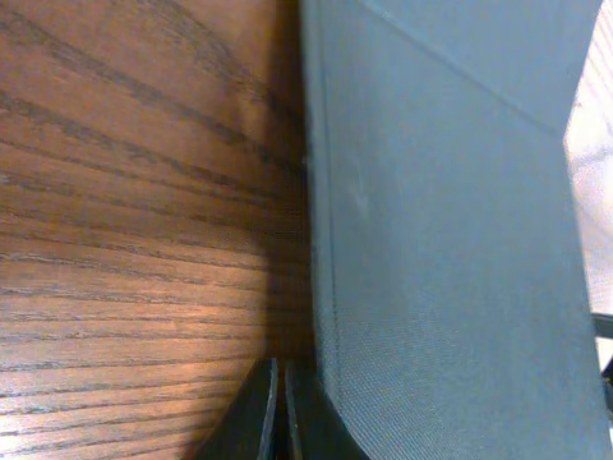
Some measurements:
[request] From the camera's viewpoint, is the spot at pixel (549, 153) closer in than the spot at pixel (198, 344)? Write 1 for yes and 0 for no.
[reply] 0
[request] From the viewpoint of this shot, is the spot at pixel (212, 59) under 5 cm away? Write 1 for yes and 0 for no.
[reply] 0
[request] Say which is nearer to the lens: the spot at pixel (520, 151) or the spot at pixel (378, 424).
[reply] The nearer one is the spot at pixel (378, 424).
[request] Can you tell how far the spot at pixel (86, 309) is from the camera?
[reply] Approximately 9.9 cm.
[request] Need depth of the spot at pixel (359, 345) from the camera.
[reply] I'd say 13.9 cm.
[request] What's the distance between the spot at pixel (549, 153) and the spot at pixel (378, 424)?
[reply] Around 18.8 cm.
